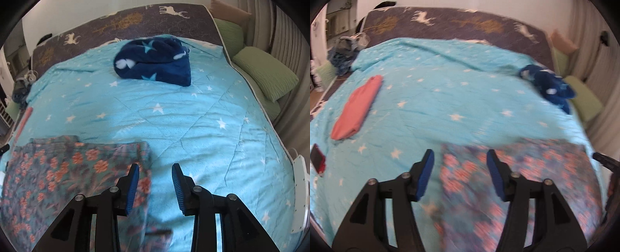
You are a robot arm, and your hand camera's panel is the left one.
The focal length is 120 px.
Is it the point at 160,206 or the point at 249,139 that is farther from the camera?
the point at 249,139

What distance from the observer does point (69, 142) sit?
0.492ft

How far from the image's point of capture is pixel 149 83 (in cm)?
25.5

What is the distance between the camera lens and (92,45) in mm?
620

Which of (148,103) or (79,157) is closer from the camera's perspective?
(79,157)

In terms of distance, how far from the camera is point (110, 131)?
0.17 meters

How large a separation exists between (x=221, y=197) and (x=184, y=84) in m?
0.25

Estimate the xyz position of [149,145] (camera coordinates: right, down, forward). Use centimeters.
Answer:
(-0.8, 1.1, 15.3)

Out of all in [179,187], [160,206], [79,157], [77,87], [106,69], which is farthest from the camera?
[106,69]

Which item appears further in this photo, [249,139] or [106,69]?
[106,69]

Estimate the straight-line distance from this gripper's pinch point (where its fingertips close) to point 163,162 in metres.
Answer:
0.01

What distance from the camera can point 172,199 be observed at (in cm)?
11.4

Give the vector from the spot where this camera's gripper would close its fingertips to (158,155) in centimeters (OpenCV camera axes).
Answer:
(0.2, -1.3, 1.6)

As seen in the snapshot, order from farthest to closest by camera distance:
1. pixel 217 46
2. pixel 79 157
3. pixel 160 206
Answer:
pixel 217 46 → pixel 79 157 → pixel 160 206

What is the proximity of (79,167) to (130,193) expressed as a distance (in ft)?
0.29

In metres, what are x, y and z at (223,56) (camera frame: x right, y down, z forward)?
(0.423, -0.502, 0.538)

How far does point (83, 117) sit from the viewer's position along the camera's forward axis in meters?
0.20

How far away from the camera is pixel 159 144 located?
0.15m

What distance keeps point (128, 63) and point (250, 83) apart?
626mm

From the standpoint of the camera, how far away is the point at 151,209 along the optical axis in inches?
4.17

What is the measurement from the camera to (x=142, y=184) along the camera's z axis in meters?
0.12

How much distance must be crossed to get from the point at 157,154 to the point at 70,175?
0.12 metres

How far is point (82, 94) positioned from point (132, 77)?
5.42 inches

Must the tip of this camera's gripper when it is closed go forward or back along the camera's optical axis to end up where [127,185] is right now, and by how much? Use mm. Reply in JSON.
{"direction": "back", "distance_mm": 48}

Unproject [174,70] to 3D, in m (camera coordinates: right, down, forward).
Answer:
(0.044, -0.152, 0.246)

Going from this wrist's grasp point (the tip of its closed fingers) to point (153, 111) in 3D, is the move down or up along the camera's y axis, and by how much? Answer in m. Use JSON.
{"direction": "up", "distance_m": 0.077}

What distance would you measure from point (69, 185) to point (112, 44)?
2.640 ft
